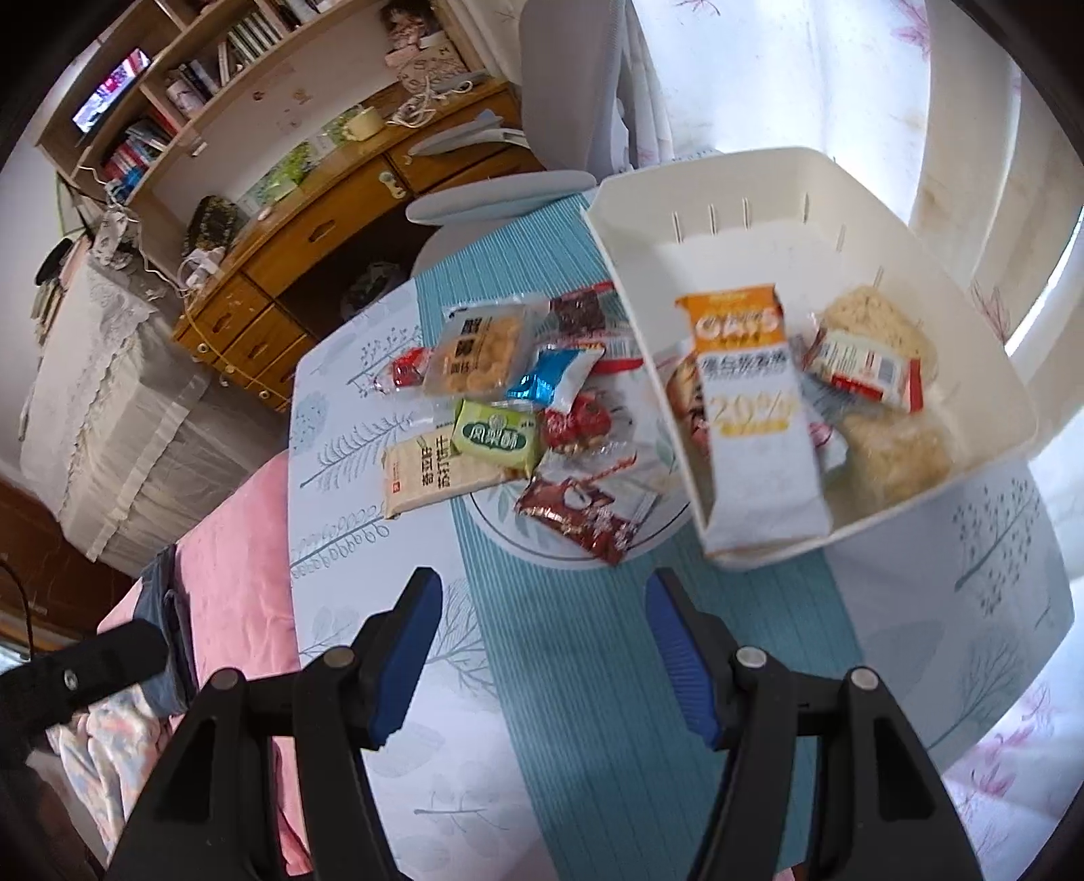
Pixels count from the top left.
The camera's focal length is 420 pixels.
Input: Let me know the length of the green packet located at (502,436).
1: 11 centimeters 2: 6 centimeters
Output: 2
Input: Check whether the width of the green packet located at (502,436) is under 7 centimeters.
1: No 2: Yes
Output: 2
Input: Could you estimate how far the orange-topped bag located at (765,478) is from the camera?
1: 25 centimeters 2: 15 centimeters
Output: 2
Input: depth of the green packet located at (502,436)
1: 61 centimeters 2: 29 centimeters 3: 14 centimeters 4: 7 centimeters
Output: 2
